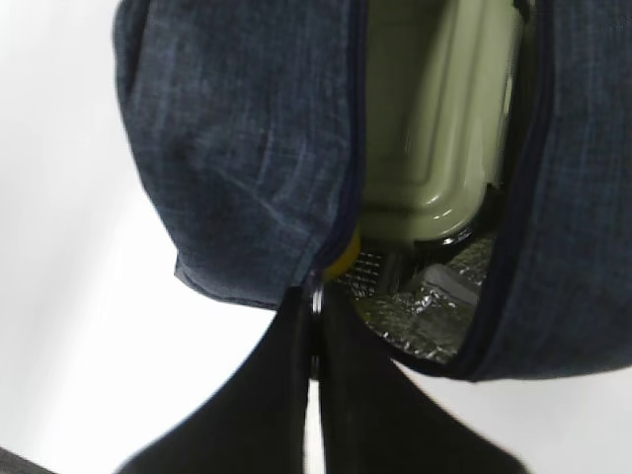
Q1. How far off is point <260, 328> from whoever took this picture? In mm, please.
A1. The camera sees point <260, 328> at a depth of 293 mm.

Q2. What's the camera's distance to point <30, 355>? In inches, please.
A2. The depth of point <30, 355> is 12.3 in.

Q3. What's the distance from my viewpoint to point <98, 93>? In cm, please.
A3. The camera is separated from point <98, 93> by 30.9 cm.

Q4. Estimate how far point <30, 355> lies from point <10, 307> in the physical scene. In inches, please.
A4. The segment joining point <10, 307> and point <30, 355> has a length of 1.3 in.

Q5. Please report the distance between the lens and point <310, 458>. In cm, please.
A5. In camera coordinates, point <310, 458> has a depth of 29.1 cm.

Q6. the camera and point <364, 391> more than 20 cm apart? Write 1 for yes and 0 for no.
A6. 0

